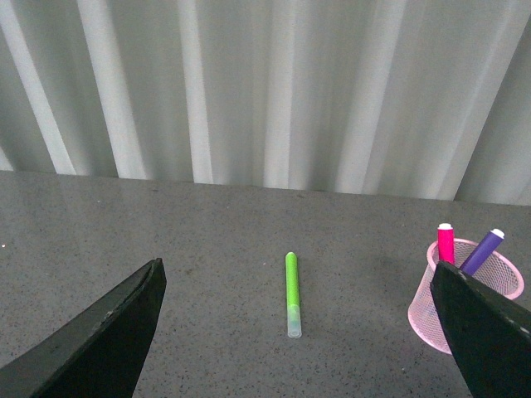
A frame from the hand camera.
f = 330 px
Aligning the TCP with the pink pen requires a shift to the right.
According to the wrist camera, the lime-green marker sits relative to the claw's center line at 0.238 meters down.
Along where the gripper points, the separation between its tips and the lime-green marker is 0.261 meters.
